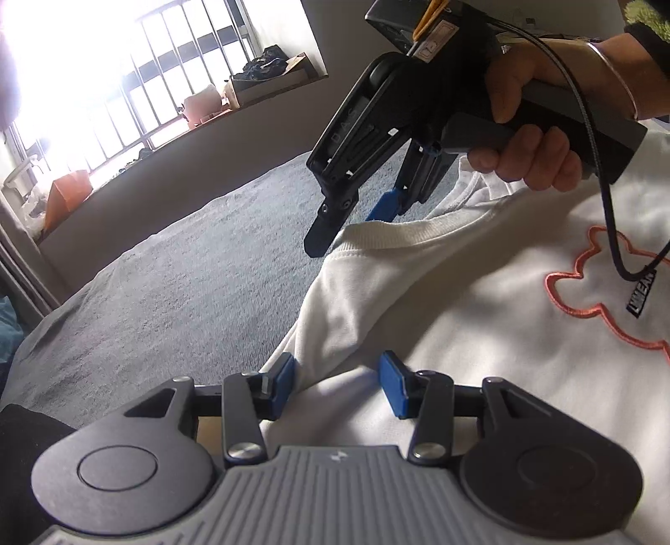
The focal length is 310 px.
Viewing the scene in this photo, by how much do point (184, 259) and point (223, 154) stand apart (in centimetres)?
94.8

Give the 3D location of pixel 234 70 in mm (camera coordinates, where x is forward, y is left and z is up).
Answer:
(1501, 622, 1323)

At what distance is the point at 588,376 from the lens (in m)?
0.098

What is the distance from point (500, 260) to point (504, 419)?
13.5 cm

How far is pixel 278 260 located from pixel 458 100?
18.6cm

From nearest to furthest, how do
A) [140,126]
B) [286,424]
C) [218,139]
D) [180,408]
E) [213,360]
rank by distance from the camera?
1. [180,408]
2. [286,424]
3. [213,360]
4. [218,139]
5. [140,126]

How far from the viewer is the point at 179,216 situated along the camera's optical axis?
113.2cm

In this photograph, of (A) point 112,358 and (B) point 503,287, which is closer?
(B) point 503,287

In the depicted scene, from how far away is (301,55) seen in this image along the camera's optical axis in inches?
44.54

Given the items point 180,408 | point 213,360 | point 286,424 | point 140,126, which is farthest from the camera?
point 140,126

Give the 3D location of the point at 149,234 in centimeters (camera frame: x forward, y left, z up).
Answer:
(111.0, 76.9, 21.7)

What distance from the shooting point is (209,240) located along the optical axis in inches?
13.90

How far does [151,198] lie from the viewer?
1061 mm

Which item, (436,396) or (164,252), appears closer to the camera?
(436,396)

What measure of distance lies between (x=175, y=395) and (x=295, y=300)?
0.132 m

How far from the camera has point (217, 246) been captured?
1.095ft

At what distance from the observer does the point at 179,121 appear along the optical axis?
1486 mm

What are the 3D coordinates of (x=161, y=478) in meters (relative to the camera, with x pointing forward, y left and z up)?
(0.046, 0.035, -0.038)

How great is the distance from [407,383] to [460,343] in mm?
56

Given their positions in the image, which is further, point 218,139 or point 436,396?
point 218,139

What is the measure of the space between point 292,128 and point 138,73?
3.975ft

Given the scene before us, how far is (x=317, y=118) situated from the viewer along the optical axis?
117.1cm

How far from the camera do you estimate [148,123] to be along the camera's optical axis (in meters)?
1.453
